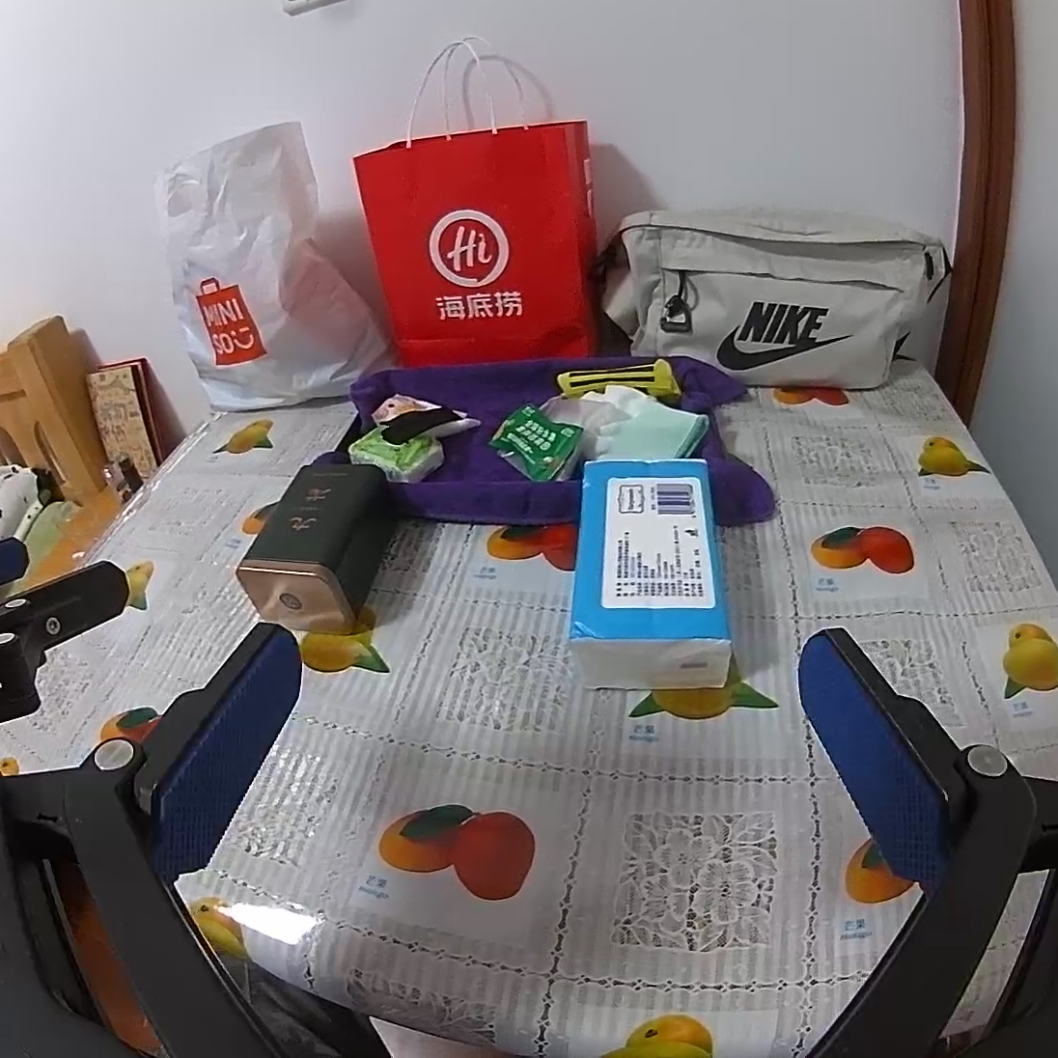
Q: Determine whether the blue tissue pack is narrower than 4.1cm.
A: No.
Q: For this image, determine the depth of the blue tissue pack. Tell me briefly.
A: Estimated at 32.6cm.
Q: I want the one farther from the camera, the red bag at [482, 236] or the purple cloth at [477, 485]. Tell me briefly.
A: Looks like the red bag.
